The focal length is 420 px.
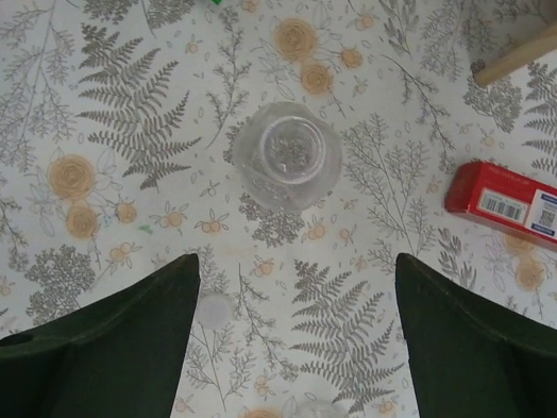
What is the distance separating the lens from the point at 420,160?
1.286 ft

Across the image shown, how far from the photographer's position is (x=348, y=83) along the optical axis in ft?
1.27

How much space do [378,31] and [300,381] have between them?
13.31 inches

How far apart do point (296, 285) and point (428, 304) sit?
0.934 feet

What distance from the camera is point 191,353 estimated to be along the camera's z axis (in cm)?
38.7

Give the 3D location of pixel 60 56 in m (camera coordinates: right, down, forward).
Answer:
(-0.194, -0.135, 0.379)

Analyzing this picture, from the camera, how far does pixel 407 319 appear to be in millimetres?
131

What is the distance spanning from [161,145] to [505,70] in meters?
0.31

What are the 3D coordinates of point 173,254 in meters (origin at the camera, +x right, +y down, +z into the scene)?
(-0.095, 0.042, 0.385)

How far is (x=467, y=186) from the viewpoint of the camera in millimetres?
363

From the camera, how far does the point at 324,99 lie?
0.39m

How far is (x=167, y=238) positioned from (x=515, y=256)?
1.095 feet

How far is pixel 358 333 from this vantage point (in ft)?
1.29

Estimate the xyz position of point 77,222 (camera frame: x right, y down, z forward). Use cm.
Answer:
(-18.0, 1.2, 38.2)

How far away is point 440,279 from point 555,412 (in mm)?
61

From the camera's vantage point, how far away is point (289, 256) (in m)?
0.39

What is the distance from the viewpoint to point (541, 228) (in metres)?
0.35
